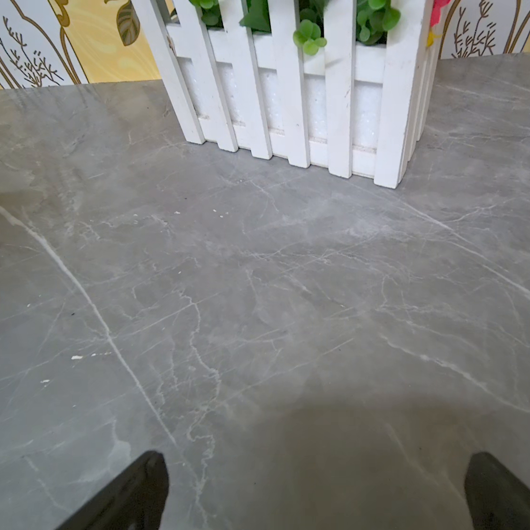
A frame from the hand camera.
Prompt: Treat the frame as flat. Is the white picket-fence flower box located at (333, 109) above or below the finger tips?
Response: In the frame, the white picket-fence flower box located at (333, 109) is above the finger tips.

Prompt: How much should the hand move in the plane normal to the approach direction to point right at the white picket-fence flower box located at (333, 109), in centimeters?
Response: Go 1.4 centimeters to the right and 9.1 centimeters up.

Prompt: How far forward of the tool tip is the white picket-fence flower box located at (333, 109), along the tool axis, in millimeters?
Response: About 186 millimeters.

